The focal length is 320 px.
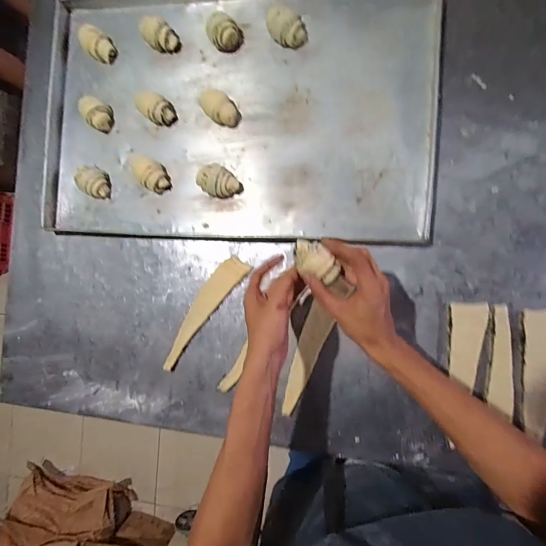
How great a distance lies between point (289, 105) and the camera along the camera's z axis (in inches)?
22.01

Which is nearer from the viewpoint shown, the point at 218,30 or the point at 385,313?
the point at 385,313

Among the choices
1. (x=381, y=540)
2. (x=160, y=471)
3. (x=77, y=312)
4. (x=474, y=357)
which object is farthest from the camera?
(x=160, y=471)

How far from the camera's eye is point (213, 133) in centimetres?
58.1

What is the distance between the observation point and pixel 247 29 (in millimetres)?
573

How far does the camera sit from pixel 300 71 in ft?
1.835

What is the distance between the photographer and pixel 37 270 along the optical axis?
63.9cm

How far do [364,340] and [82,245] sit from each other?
0.554m

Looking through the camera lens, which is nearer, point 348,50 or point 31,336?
point 348,50

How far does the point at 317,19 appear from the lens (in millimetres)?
555

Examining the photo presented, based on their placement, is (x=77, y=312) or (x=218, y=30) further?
(x=77, y=312)

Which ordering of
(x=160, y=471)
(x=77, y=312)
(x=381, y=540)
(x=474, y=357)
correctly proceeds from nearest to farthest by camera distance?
(x=381, y=540) → (x=474, y=357) → (x=77, y=312) → (x=160, y=471)

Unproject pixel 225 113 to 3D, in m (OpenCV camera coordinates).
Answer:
(-0.082, -0.274, 0.551)

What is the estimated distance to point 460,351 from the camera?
505 mm

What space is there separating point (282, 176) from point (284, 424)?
0.430 m

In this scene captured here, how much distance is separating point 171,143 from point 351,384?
0.538 meters

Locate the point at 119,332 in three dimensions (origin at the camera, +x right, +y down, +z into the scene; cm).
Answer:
(-29.0, 11.2, 60.8)

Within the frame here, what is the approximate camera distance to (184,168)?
0.588 meters

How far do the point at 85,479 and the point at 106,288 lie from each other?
1.302 meters

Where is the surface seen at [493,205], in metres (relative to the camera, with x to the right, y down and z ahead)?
(0.346, -0.106, 0.505)

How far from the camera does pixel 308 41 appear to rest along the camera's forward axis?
1.825ft

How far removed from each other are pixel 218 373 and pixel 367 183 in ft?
1.372

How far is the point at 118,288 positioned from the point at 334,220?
420mm
